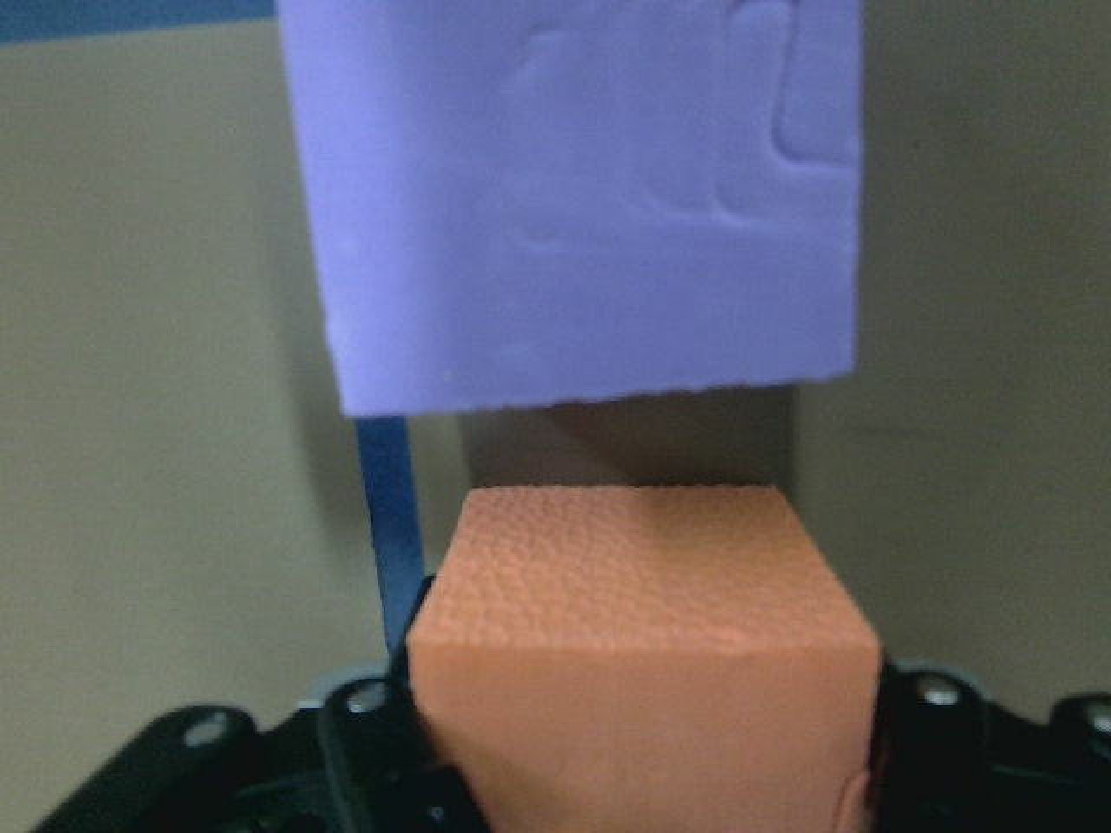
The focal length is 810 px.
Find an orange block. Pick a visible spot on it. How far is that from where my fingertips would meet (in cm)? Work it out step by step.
Where the fingertips would meet: at (628, 610), depth ~ 15.9 cm
Orange block: at (646, 660), depth ~ 10.3 cm
Ahead = object depth - fingertip depth = 10.3 - 15.9 = -5.6 cm
Right of the fingertips ~ -0.2 cm
Down from the fingertips ~ -0.7 cm
Total distance = sqrt(ahead**2 + right**2 + down**2) = sqrt((-5.6)**2 + (-0.2)**2 + (-0.7)**2) = 5.6 cm
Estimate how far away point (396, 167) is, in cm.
7.9
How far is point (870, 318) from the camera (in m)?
0.141
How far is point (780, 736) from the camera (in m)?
0.105
